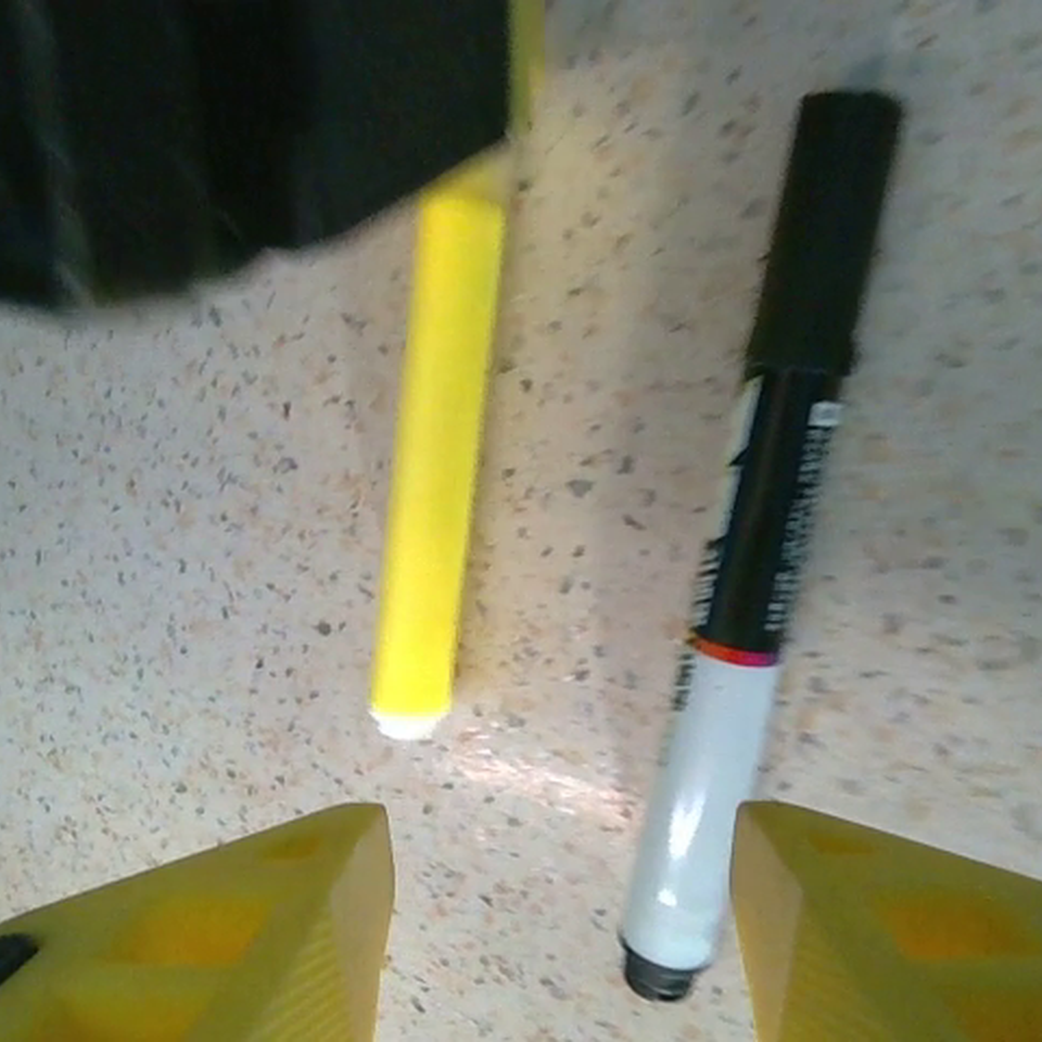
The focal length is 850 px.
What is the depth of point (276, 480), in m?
0.188
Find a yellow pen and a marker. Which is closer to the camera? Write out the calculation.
Yellow pen: pixel (441, 456), depth ~ 15.0 cm
Marker: pixel (730, 695), depth ~ 13.0 cm
Comparison: 13.0 < 15.0
Closer to the camera: marker
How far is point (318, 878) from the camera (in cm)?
7.2
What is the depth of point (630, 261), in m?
0.144
